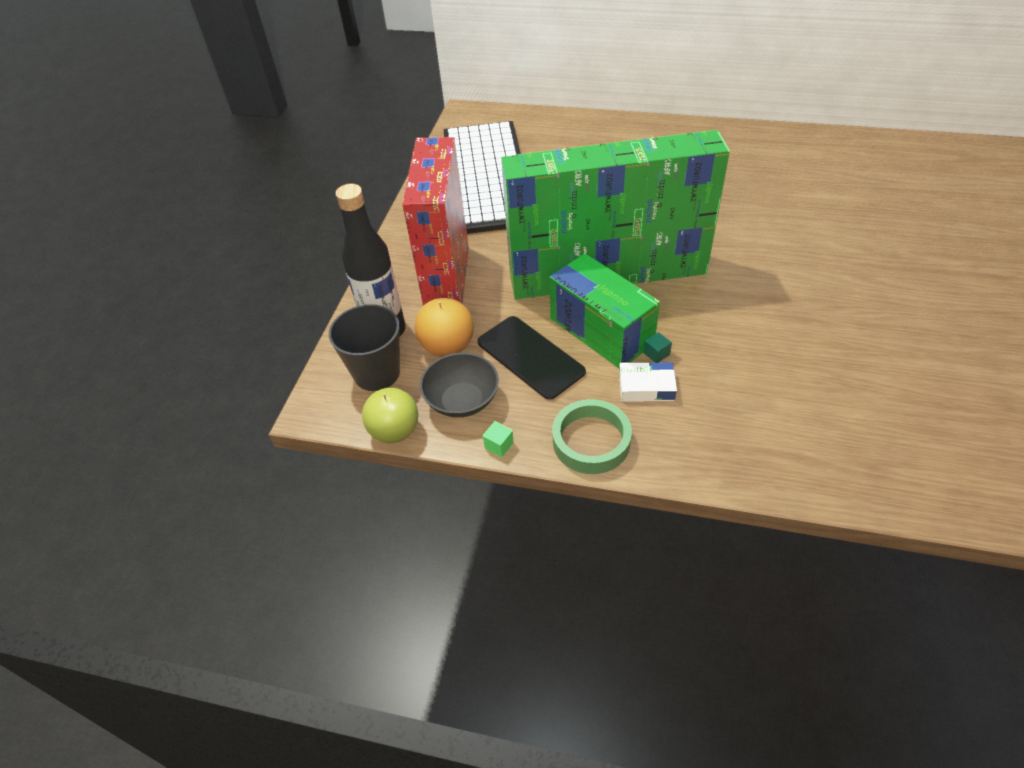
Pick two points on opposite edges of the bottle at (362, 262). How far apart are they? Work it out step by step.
Real size ≈ 5.9 cm
Opposite edges: (344, 267), (389, 256)
Apparent size = √((389 - 344)² + (267 - 256)²) = 46 px
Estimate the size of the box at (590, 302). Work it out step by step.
Real size ≈ 15.0 cm
Opposite edges: (551, 276), (646, 339)
Apparent size = √((646 - 551)² + (339 - 276)²) = 114 px
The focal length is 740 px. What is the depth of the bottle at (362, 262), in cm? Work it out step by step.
Depth = focal length × real size / apparent size = 740 × 5.9 / 46 = 94.9 cm
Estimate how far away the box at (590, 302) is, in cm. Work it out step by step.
Depth = focal length × real size / apparent size = 740 × 15.0 / 114 = 97.4 cm
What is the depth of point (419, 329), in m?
0.979
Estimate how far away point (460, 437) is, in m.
0.928
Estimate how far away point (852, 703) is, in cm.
136.3
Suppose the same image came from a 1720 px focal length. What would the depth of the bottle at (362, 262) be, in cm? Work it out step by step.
Depth = focal length × real size / apparent size = 1720 × 5.9 / 46 = 220.6 cm
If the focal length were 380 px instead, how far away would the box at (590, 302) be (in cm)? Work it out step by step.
Depth = focal length × real size / apparent size = 380 × 15.0 / 114 = 50.0 cm
